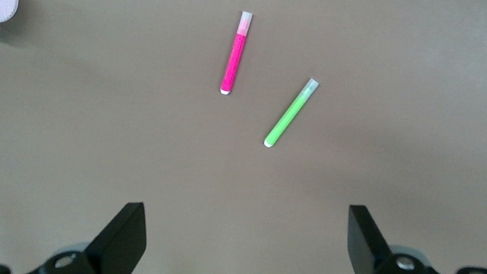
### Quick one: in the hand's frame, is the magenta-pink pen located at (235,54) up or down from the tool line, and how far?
Up: 67 mm

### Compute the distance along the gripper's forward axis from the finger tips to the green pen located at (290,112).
Approx. 386 mm

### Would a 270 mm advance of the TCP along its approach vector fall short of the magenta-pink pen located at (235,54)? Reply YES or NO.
YES

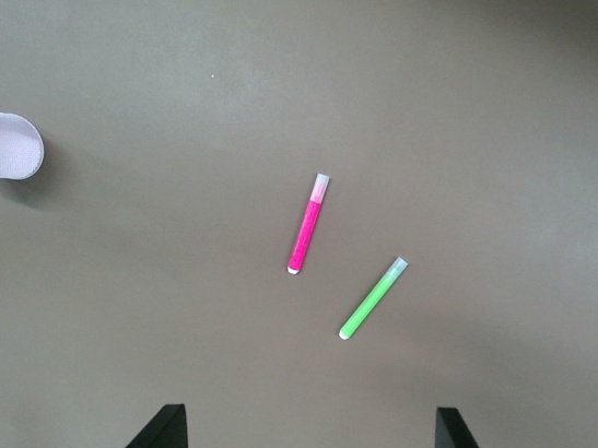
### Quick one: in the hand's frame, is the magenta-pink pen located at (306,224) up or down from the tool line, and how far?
Up: 66 mm

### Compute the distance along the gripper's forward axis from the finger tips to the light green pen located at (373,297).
Approx. 388 mm

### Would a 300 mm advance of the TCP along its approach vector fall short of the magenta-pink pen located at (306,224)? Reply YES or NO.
YES

